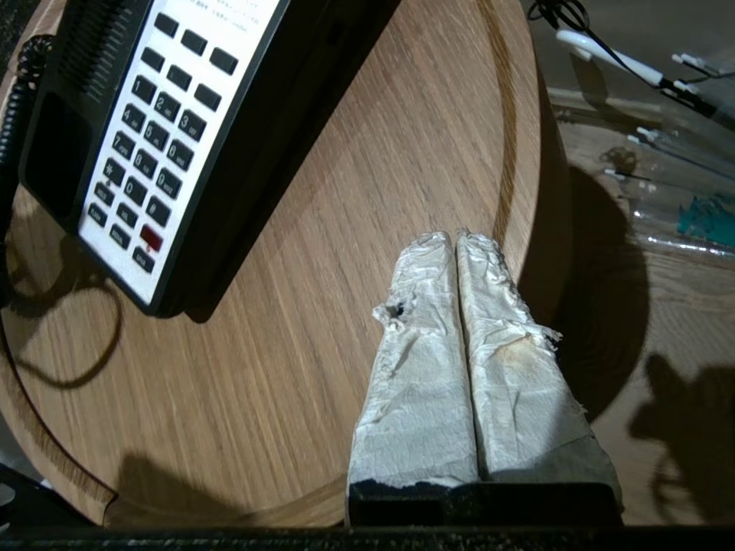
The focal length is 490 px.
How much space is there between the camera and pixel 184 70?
240 mm

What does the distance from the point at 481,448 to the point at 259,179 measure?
0.206 m

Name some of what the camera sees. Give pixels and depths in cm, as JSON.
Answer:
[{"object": "keypad", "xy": [147, 169], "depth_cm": 25.4}]

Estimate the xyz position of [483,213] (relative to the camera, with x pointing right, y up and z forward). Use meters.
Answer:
(0.051, 0.027, 0.213)

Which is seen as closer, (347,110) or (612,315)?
(347,110)

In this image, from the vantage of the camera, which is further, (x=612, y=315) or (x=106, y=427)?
(x=612, y=315)

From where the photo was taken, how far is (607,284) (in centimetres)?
71.7

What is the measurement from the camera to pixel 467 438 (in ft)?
0.241

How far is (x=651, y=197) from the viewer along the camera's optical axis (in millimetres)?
609

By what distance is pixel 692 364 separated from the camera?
0.652 metres

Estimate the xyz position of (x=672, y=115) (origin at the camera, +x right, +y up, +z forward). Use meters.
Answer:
(0.358, 0.188, 0.545)

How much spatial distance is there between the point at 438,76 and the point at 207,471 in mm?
236

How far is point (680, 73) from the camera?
0.495m

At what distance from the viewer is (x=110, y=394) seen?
313 millimetres

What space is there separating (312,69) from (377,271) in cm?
10.0

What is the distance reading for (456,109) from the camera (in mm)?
224

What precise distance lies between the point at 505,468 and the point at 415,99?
0.198 m

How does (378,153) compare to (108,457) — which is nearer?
(378,153)
